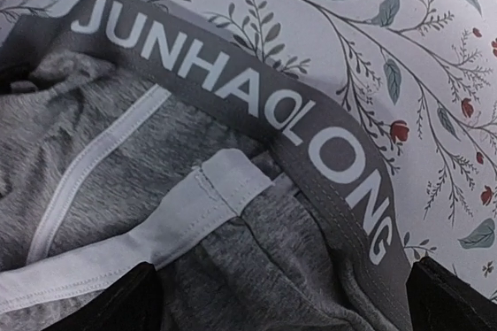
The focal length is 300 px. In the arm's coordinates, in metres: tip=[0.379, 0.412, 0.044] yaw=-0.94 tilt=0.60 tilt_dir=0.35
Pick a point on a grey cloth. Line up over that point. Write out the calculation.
Grey cloth: at (263, 279)
Spot straight below the gripper: (280, 271)
Error right in the image ≈ -0.006 m
Error up in the image ≈ -0.003 m
Image right, in the arm's axes = (cos(yaw), sin(yaw)) = (cos(-0.94), sin(-0.94)) = (0.590, -0.808)
Image up, in the arm's axes = (-sin(yaw), cos(yaw)) = (0.808, 0.590)
Move = error right · image right + error up · image up = -0.006 · (0.590, -0.808) + (-0.003) · (0.808, 0.590) = (-0.006, 0.003) m
New position = tip + move = (0.379, 0.412) + (-0.006, 0.003) = (0.373, 0.415) m
Length of the move = √((-0.006)² + 0.003²) = 0.007 m
Lined up to begin with (within 0.02 m)? 0.007 < 0.02, so yes
